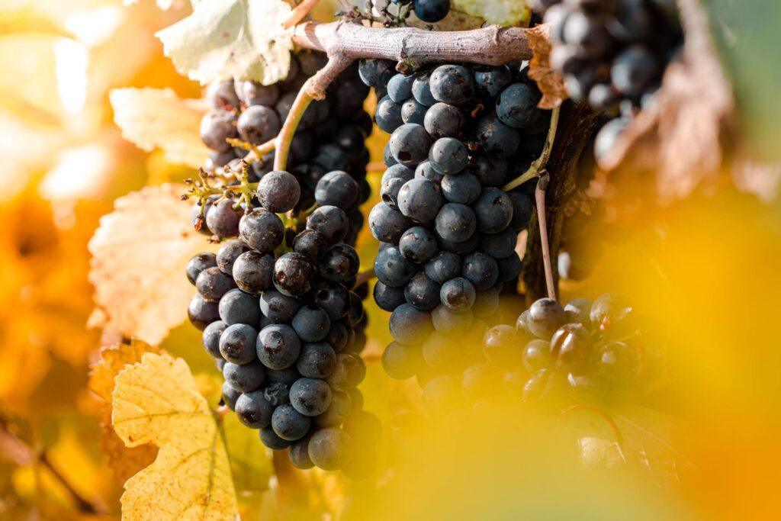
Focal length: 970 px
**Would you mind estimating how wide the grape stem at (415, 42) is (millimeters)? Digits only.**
10

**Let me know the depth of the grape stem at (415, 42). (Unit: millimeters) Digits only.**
288

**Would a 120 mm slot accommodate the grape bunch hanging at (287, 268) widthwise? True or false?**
True

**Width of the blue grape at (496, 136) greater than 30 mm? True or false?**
False

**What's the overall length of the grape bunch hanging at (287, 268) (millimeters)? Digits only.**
131

